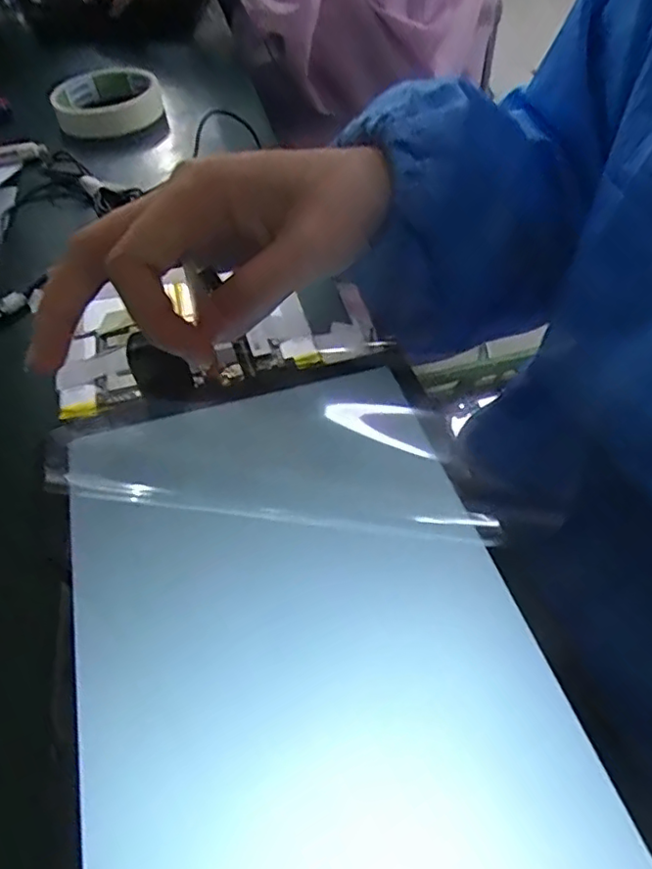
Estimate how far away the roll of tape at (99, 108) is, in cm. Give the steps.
Edges: (55, 117), (162, 90)
Physical size ~ 9.4 cm
Apparent size = sqrt((162 - 55)**2 + (117 - 90)**2) = 110 px
Focal length ~ 620 px
Distance from the camera = focal length * physical size / apparent size = 620 * 9.4 / 110 = 53.0 cm
